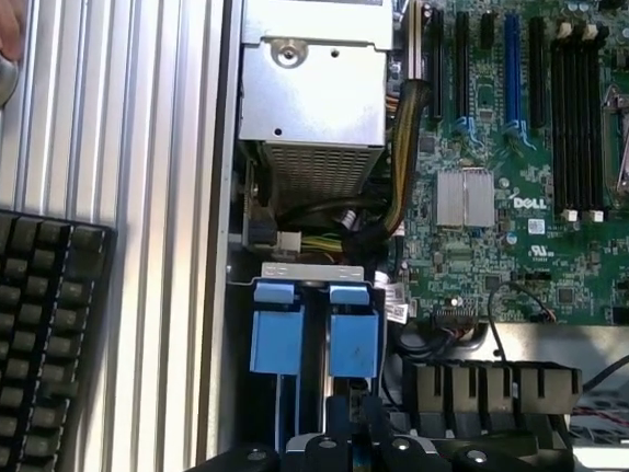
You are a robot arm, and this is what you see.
Tell me the distance from the viewpoint to pixel <613, 402>. Give it in centimeters. Leave out the unit. 29.5
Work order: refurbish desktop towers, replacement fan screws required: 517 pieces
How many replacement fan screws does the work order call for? The work order calls for 517 pieces.
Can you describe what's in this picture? An open desktop computer case is seen from above, with a green circuit board on the right, a silver metal box near the top and blue plastic pieces below it. A dark keyboard lies to the left on a ridged, pale surface. The dark parts of what is probably the gripper show at the bottom edge.
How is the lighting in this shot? Bright, with some glare on the metal
Depth to the black keyboard located at <31, 349>, please. Give it in centimeters. Leave out the unit. 29.4
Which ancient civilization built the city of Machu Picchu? The Inca
Next, the distance between the black keyboard located at <31, 349> and pixel <407, 277>. Give it in centimeters. Leave out the unit. 26.9
